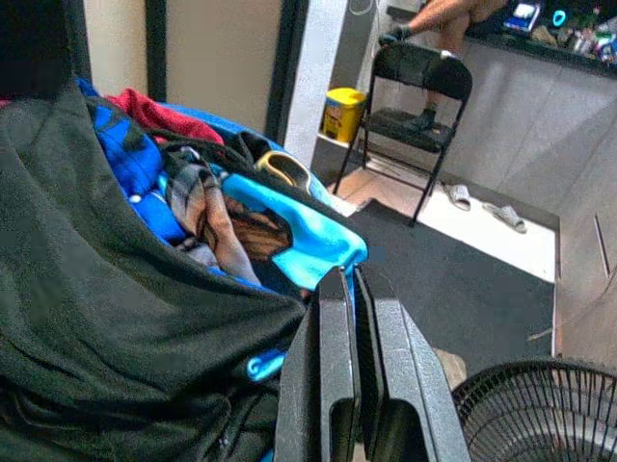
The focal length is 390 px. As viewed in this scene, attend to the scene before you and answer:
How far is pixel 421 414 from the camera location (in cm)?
6.6

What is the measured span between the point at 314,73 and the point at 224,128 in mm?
838

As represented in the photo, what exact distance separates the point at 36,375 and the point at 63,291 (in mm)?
32

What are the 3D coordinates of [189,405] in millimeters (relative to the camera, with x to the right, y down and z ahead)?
(-47, 71, 154)

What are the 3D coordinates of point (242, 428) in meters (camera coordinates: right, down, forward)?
(-0.026, 0.081, 0.155)

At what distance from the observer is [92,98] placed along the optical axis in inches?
9.09

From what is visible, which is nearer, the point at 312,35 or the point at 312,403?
the point at 312,403

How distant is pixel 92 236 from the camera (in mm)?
181

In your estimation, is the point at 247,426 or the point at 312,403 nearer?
the point at 312,403

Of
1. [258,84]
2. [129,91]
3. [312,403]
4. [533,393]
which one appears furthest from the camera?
[258,84]

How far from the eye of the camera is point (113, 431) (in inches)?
6.28

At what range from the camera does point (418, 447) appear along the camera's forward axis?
0.065 metres

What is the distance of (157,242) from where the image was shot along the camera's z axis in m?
0.180

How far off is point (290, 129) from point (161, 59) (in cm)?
36.5

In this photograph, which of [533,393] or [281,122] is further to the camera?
[281,122]

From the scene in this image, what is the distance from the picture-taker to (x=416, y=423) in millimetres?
66

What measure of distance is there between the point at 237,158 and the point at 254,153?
0.024 metres

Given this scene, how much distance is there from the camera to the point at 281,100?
39.41 inches

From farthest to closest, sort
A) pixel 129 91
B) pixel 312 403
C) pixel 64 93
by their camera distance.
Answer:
pixel 129 91, pixel 64 93, pixel 312 403

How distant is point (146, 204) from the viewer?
0.671 ft

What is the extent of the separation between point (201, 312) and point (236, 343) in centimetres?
2.2

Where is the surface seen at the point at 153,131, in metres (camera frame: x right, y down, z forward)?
(-0.100, -0.061, 0.253)

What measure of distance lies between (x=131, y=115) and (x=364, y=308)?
9.56 inches
